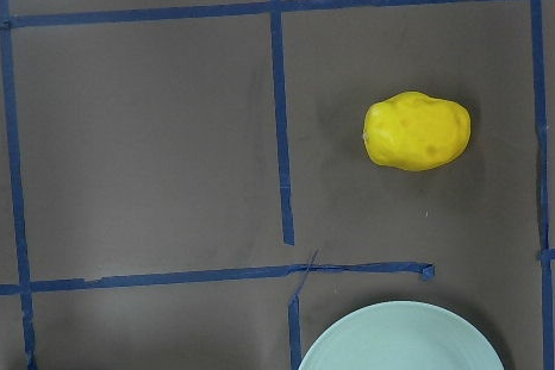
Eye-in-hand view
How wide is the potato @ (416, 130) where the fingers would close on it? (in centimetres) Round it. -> approx. 9 cm
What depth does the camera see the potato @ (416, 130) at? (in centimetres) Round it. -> approx. 45 cm
